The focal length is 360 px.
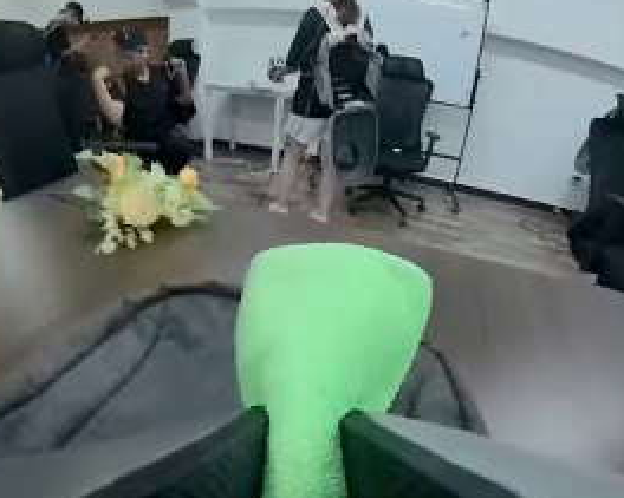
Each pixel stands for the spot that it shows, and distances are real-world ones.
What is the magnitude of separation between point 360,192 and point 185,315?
2.596 meters

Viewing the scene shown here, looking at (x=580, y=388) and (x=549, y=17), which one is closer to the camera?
(x=580, y=388)

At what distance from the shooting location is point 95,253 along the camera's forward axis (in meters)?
0.447

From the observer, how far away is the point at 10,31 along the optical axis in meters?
0.847

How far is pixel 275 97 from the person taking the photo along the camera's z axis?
116.33 inches

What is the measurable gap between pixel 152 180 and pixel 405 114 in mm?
2400

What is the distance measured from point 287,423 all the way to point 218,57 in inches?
146.58

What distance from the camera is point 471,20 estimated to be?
225.2 cm

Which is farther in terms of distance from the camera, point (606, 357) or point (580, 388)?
point (606, 357)

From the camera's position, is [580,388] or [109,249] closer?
[580,388]

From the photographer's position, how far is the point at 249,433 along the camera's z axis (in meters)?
0.086

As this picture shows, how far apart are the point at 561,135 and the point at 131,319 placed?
341.4 cm

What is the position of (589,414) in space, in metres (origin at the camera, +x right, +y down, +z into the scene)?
(0.273, 0.165, 0.284)

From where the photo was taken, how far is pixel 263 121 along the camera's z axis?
11.176 feet

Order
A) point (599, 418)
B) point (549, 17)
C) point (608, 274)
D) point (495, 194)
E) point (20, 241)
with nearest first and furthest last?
point (599, 418) < point (20, 241) < point (608, 274) < point (549, 17) < point (495, 194)

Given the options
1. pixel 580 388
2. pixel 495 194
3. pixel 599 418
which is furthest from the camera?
pixel 495 194

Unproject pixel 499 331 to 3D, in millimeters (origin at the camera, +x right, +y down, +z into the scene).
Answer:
(222, 99, 390)

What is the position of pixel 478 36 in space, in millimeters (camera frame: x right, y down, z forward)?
(1255, -1587, 2290)

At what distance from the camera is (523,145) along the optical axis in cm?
274.5

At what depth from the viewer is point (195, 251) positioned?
19.07 inches

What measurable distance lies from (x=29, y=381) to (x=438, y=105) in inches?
119.81

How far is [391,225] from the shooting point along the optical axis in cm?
241.6

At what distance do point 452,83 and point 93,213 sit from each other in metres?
2.728
